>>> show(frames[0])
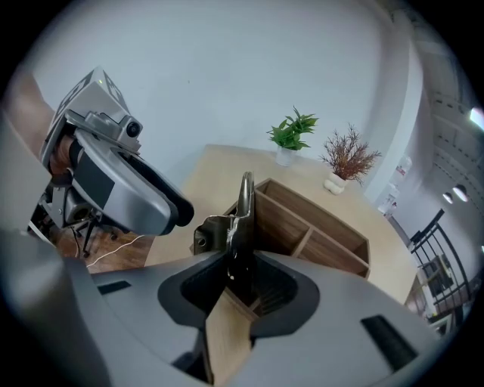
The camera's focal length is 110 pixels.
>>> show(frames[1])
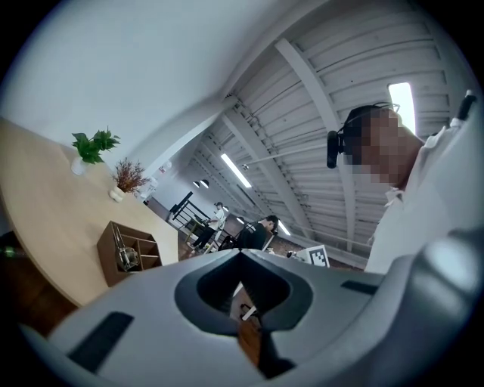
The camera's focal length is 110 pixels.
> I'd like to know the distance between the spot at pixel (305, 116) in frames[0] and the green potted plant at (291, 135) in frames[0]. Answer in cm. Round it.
Straight line: 12 centimetres.
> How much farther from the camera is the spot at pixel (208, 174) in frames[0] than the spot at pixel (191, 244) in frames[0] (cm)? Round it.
I'd say 21 centimetres.
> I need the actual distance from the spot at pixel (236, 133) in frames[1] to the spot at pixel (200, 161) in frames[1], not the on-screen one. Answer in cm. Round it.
The distance is about 276 centimetres.
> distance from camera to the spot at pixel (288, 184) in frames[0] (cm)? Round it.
Depth: 42 centimetres.
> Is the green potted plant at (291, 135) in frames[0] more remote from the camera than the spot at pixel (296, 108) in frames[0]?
Nope
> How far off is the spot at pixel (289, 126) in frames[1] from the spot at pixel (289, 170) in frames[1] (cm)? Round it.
Best guess: 107 centimetres.
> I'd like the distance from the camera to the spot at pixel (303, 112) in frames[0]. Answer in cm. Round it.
63 centimetres or so.
